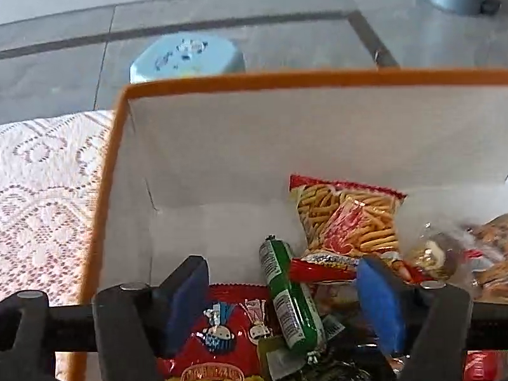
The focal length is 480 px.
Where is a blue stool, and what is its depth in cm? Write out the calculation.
Pixel: (188, 56)
Endpoints: (133, 60), (238, 49)
Apparent span = sqrt((238 - 133)^2 + (60 - 49)^2) = 106 px
True span: about 22.7 cm
Distance from the camera = focal length * true span / apparent span = 480 * 22.7 / 106 = 102.8 cm
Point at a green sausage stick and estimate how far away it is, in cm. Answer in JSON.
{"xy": [290, 298], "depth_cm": 26.0}
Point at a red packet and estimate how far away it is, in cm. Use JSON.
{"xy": [223, 339], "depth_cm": 24.3}
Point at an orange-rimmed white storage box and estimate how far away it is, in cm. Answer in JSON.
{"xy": [331, 75], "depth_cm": 27.7}
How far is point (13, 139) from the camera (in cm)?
39.6
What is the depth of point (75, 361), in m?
0.14
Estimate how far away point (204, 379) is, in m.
0.23
